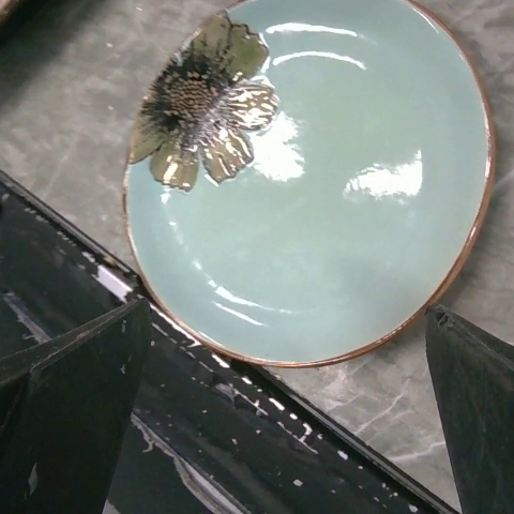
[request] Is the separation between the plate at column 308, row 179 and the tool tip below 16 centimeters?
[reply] Yes
